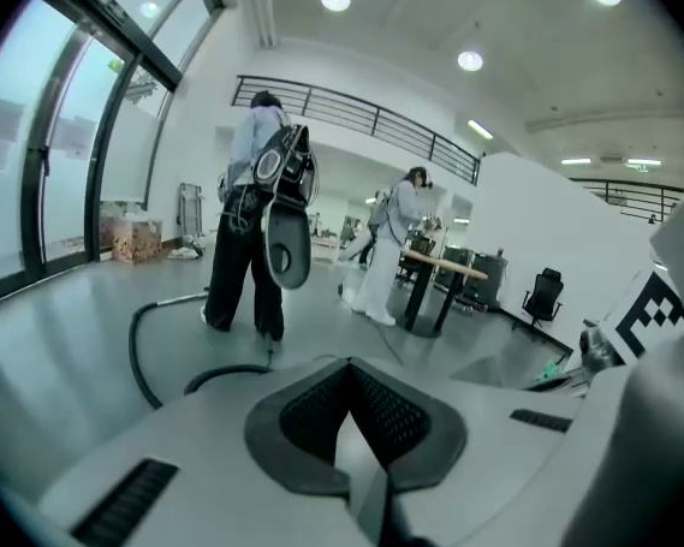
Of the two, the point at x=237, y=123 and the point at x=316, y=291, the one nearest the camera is the point at x=316, y=291.
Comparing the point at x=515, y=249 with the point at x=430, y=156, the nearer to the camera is the point at x=515, y=249.
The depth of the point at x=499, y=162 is 10.7 ft.
